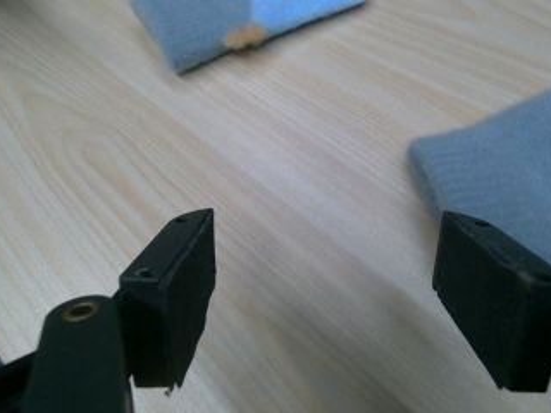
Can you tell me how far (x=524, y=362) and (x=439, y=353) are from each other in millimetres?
50

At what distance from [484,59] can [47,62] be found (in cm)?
21.6

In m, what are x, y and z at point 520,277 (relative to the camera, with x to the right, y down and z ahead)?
(0.043, 0.013, 0.064)

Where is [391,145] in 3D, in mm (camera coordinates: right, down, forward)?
(47, -24, 148)

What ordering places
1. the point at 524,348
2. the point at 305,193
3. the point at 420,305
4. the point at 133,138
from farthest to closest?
the point at 133,138, the point at 305,193, the point at 420,305, the point at 524,348

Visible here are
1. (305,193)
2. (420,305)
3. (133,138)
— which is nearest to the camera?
(420,305)

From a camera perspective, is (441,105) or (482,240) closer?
(482,240)

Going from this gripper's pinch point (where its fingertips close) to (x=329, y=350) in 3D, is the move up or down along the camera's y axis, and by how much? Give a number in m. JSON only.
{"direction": "down", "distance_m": 0.039}

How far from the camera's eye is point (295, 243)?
0.136 meters

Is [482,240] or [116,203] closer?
[482,240]

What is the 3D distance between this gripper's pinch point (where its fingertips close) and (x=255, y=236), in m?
0.034

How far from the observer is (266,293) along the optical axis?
12.9cm

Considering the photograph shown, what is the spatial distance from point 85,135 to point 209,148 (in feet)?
0.198

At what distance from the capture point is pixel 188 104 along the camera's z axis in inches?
6.81

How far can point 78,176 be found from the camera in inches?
6.39

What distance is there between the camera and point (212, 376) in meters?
0.120

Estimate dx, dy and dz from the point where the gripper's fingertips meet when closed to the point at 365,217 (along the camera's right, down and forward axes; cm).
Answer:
(2.0, -0.2, 2.4)

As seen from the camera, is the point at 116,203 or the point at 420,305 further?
the point at 116,203

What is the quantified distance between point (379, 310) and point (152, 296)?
8.1 centimetres

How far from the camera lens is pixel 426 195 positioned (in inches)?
5.26

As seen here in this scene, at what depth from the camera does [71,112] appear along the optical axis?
0.180 metres

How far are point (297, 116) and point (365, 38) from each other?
5.5 centimetres

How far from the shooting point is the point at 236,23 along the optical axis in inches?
6.83

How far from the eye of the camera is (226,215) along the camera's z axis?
144mm

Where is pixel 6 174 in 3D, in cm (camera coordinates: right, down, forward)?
(-11.9, -1.4, 16.8)

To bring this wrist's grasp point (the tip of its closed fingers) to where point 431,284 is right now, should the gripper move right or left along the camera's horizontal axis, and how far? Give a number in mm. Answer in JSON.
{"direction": "right", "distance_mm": 39}

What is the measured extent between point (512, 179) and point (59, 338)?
5.10 inches
